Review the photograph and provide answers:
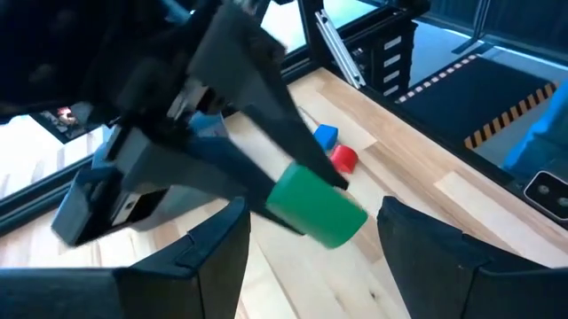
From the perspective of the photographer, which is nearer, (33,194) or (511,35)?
(33,194)

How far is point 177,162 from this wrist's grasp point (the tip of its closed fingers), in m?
0.06

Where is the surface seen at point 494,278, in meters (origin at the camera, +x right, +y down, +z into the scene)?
(0.038, 0.022, 0.053)

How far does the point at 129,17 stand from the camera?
0.350 feet

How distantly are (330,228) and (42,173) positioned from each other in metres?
0.66

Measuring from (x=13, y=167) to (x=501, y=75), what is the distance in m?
2.03

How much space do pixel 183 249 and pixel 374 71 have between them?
2.121 ft

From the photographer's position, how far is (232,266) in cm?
8.1

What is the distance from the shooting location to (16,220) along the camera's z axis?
1.536 feet

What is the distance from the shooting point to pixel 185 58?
0.12m

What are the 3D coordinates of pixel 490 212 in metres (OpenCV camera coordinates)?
(0.223, 0.055, 0.312)

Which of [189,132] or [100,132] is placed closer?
[189,132]

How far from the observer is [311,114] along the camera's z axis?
0.49 metres

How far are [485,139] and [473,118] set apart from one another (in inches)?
4.91

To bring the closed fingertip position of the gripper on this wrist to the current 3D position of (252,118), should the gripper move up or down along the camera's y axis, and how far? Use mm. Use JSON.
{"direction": "up", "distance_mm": 37}

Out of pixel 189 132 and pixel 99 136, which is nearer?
pixel 189 132

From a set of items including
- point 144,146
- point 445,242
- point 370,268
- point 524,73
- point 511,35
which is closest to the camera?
point 445,242

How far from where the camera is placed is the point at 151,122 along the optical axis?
13.0cm

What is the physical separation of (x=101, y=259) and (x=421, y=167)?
45.0cm

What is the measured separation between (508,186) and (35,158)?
2.718 ft

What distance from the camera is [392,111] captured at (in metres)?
0.45

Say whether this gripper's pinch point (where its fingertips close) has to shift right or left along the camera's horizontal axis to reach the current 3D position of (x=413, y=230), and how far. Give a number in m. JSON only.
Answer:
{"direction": "right", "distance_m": 0.025}

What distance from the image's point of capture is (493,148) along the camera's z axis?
128.8 centimetres

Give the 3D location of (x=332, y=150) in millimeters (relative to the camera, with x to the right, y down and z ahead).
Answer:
(67, -18, 425)

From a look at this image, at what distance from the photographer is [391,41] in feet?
1.99

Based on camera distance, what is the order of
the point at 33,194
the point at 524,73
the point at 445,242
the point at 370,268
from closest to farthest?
the point at 445,242 < the point at 370,268 < the point at 33,194 < the point at 524,73

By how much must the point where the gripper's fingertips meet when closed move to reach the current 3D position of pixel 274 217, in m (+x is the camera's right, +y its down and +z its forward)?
(-0.015, 0.005, 0.013)
